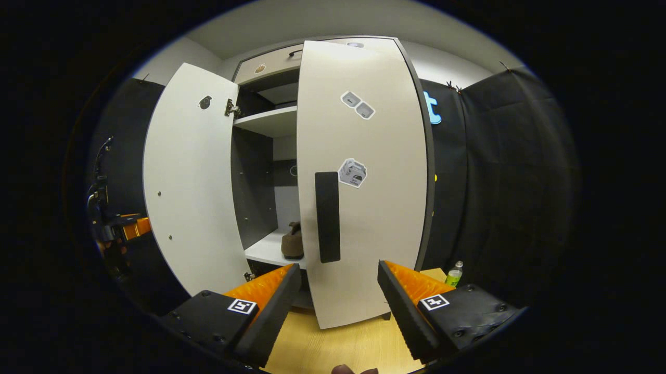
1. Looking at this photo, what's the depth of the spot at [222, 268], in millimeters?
322 mm.
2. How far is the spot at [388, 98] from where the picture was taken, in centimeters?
29.5 cm.
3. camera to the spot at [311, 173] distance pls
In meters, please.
0.308 m.
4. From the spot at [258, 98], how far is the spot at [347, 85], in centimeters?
39.2 cm.
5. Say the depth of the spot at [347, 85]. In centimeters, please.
28.8 cm.
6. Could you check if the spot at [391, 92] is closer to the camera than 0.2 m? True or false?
False.
